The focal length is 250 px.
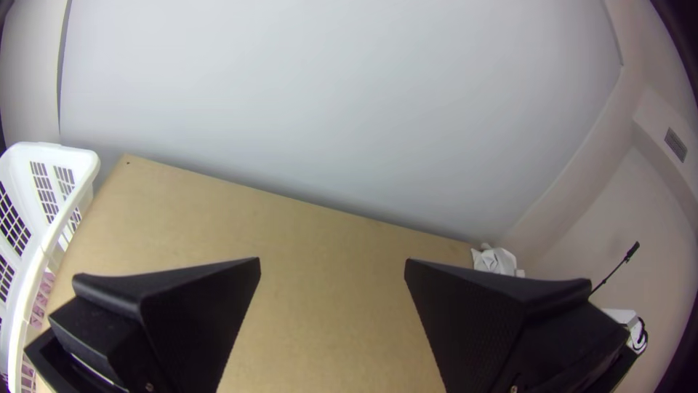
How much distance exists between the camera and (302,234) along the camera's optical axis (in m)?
0.480

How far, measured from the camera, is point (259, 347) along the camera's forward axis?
285mm

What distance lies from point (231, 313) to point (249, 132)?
0.522 m

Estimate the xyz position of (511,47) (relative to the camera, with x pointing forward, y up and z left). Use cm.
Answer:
(43.6, 40.3, -47.3)

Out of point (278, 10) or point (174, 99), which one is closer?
point (278, 10)

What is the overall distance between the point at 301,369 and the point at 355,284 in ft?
0.647

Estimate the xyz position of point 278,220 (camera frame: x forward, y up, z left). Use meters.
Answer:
(0.477, -0.038, 0.101)

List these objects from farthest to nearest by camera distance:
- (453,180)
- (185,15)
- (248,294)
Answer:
1. (453,180)
2. (185,15)
3. (248,294)

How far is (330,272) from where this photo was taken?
17.44 inches

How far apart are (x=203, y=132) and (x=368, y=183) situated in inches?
17.83

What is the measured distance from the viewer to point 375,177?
2.238 ft

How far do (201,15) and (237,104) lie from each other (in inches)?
8.62

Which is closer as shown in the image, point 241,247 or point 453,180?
point 241,247

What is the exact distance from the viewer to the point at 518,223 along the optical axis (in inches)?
39.78

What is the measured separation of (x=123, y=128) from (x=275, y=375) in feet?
2.098

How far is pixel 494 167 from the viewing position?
72.2 cm

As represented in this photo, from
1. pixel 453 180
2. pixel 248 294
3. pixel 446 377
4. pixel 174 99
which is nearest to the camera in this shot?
pixel 446 377

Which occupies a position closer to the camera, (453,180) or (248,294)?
(248,294)

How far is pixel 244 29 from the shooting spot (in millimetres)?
383

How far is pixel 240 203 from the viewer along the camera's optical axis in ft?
1.506

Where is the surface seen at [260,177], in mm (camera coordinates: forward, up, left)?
(626, 62, 181)

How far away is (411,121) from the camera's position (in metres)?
0.577

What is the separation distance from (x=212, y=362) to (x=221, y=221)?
0.379 metres
